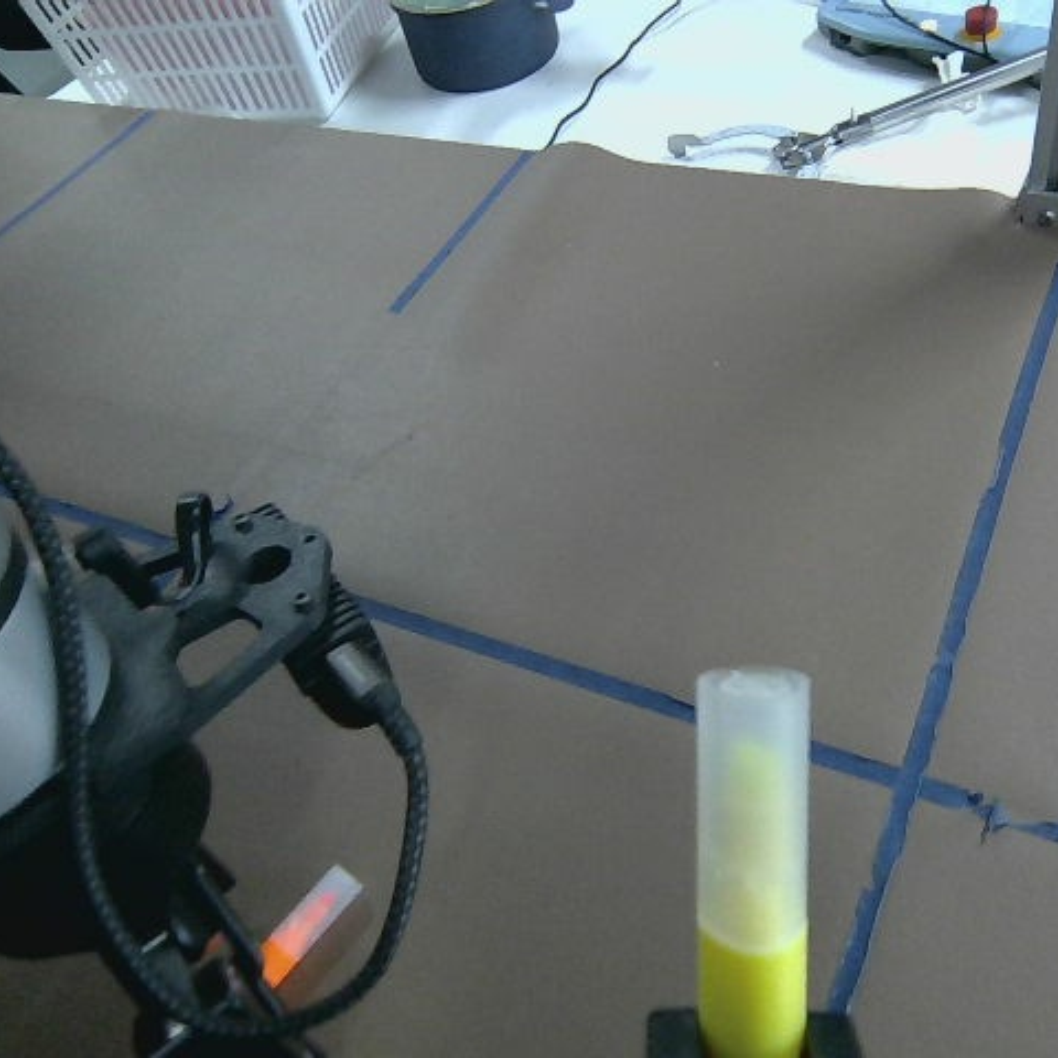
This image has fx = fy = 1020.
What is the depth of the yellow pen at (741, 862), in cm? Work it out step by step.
True size ≈ 1.5 cm
Edge pixels: (697, 862), (805, 862)
Size in pixels = 805 − 697 = 108 px
Depth = focal length × true size / size in pixels = 1020 × 1.5 / 108 = 14.2 cm
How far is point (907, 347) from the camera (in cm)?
57.3
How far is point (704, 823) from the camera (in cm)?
14.4
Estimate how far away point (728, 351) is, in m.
0.593
